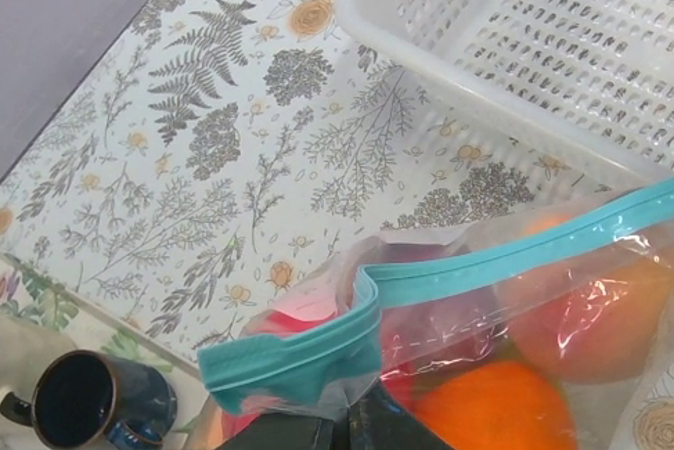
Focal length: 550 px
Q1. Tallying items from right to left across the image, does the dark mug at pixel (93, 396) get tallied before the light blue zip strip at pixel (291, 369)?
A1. no

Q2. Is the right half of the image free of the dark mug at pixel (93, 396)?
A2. yes

